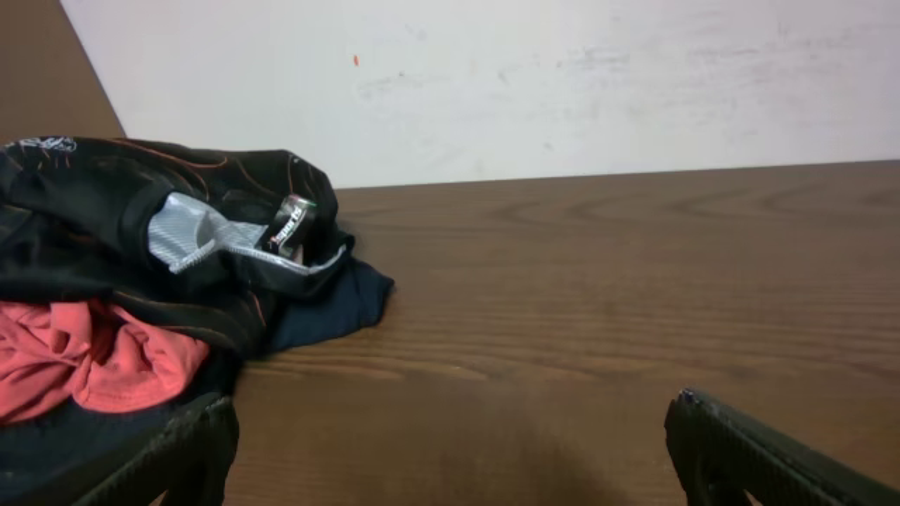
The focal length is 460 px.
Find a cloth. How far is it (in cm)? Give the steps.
Pixel: (82, 352)
Endpoints: (102, 305), (104, 410)
Apparent size = sqrt((104 - 102)^2 + (410 - 305)^2) = 105 px
Actual size ≈ 6.6 cm
Depth = focal length * actual size / apparent size = 460 * 6.6 / 105 = 28.9 cm
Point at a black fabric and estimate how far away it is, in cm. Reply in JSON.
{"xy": [86, 187], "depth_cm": 29.2}
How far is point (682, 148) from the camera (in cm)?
57.5
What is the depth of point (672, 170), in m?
0.588
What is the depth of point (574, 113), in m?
0.565
